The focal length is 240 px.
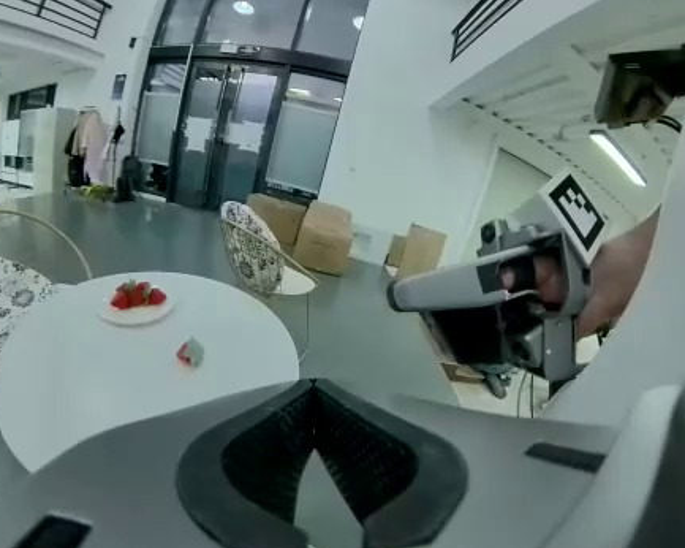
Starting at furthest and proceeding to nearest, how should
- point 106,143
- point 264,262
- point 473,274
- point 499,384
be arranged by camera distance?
point 106,143 > point 499,384 > point 264,262 > point 473,274

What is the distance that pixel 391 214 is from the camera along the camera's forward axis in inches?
135.28

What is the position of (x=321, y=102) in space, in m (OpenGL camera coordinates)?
(-0.246, 2.587, -3.113)

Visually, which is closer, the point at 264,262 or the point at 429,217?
the point at 264,262

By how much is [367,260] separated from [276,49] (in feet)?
11.671

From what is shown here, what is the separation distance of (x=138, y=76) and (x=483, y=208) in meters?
6.156

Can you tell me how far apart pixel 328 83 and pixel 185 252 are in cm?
316.1

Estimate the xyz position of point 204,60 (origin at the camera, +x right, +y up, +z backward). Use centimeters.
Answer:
(-210.9, 347.1, -264.7)

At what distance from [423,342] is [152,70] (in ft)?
18.810

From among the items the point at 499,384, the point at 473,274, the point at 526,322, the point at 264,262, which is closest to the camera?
the point at 473,274

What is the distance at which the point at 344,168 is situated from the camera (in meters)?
3.196

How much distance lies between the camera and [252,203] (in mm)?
2849

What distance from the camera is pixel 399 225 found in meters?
3.502

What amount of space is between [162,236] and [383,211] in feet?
9.721

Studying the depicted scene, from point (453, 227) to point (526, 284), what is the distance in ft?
12.583

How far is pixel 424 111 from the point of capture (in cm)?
293.8

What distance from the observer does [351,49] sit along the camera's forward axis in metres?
2.810

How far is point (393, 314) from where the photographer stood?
2.244 metres

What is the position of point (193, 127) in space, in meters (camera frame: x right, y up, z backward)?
(-2.373, 2.419, -3.055)

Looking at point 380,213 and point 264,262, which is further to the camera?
point 380,213

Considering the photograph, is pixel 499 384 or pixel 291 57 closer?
pixel 499 384

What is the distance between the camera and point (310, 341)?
1499 mm

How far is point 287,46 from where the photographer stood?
269.6 cm
